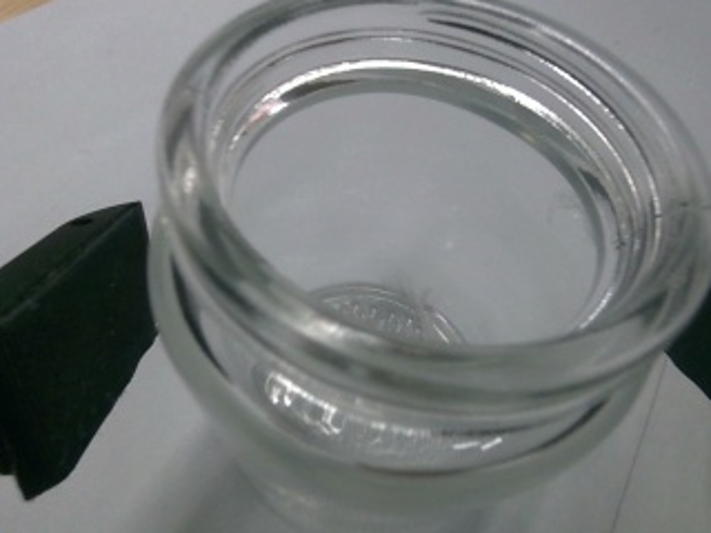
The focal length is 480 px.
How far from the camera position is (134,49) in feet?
0.702

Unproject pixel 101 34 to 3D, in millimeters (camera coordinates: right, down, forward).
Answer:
(-113, -104, 217)

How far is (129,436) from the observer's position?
129 mm

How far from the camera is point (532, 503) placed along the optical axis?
0.127 metres

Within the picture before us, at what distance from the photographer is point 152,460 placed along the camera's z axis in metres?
0.126

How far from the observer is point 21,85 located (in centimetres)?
19.5

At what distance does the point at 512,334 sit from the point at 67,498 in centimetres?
12.8

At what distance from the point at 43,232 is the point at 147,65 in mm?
91

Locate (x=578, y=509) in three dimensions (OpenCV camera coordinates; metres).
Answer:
(0.060, 0.066, 0.127)

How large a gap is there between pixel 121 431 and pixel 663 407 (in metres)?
0.158

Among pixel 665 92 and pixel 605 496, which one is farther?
pixel 665 92

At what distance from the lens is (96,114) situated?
0.191 meters

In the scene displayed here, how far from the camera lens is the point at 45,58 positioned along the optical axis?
8.07 inches

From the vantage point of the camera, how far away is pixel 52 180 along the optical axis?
17.2cm

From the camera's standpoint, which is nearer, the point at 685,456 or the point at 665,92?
the point at 685,456

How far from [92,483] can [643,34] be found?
1.065 ft

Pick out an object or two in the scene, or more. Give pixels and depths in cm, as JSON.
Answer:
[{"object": "jar", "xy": [432, 256], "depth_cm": 16.7}]

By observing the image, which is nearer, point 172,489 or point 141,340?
point 141,340
